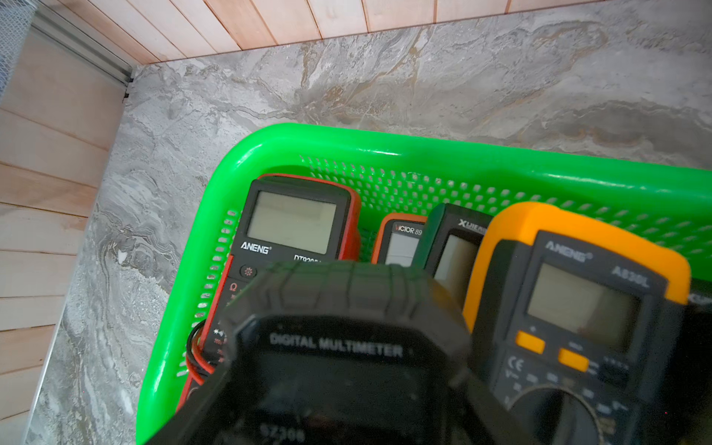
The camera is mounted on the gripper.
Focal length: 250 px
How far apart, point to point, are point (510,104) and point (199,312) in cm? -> approximately 31.3 cm
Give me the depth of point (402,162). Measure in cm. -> approximately 15.5 cm
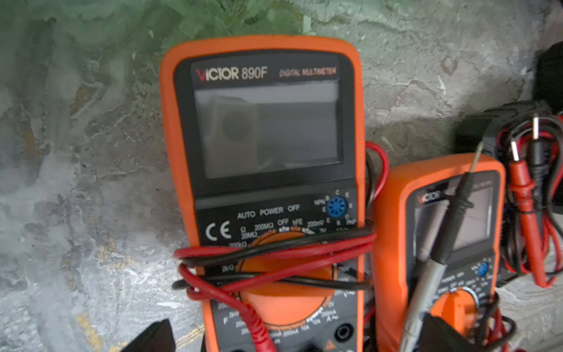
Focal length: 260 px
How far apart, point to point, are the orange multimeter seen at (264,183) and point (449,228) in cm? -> approximately 9.8 cm
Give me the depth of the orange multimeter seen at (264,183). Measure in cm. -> approximately 10.7 cm
